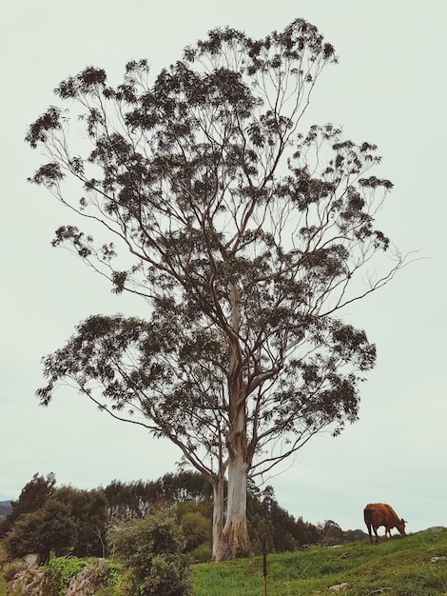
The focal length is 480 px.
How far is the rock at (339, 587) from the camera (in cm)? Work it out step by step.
Edges: (329, 590), (348, 585)
Real size ~ 35.9 cm
Size in pixels = sqrt((348 - 329)**2 + (590 - 585)**2) = 20 px
Distance = focal length * real size / size in pixels = 480 * 35.9 / 20 = 861.6 cm
